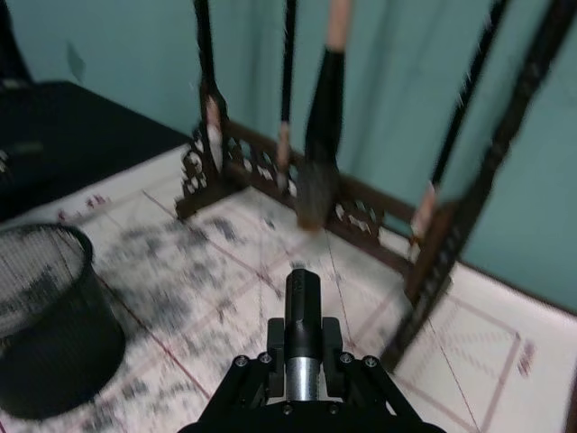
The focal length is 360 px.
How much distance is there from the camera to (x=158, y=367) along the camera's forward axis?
0.836 ft

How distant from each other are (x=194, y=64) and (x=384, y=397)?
463 mm

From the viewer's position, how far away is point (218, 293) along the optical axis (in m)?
0.31

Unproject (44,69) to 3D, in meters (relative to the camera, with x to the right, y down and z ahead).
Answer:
(-0.511, -0.312, 0.742)

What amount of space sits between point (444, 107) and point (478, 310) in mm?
178

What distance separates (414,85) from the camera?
314 millimetres

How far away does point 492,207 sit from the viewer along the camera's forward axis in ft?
1.06

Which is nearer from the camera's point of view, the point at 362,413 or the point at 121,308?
the point at 362,413

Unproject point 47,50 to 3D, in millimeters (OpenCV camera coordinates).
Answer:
(-473, -330, 696)

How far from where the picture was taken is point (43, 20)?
652 millimetres

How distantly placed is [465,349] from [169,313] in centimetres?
23.7

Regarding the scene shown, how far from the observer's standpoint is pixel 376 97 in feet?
1.12

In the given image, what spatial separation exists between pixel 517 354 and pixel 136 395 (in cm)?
28.4

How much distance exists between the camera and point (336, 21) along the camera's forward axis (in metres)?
0.19

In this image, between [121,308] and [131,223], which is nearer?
[121,308]

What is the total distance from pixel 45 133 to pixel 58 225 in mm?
388

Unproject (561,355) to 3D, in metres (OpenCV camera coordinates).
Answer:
(0.213, 0.108, 0.273)

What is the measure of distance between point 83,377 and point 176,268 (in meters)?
0.12

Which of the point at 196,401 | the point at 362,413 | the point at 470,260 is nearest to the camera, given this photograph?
the point at 362,413

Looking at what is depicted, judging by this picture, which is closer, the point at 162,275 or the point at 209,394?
the point at 209,394

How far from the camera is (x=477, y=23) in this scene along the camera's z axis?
0.871 ft

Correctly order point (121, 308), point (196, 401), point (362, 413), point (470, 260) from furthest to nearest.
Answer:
point (470, 260), point (121, 308), point (196, 401), point (362, 413)

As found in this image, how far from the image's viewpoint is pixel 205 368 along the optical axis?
0.26m
